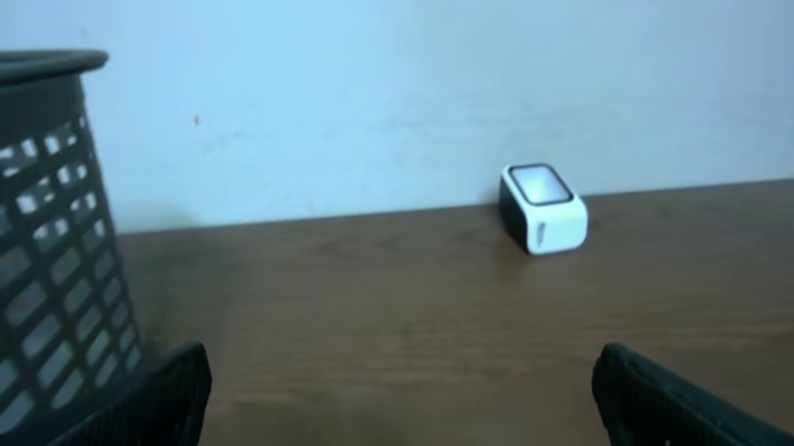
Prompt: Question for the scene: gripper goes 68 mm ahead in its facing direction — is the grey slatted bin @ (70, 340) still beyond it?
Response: Yes

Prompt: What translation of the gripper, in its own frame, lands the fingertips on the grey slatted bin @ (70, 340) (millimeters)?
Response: left: 200, then down: 98, then forward: 115

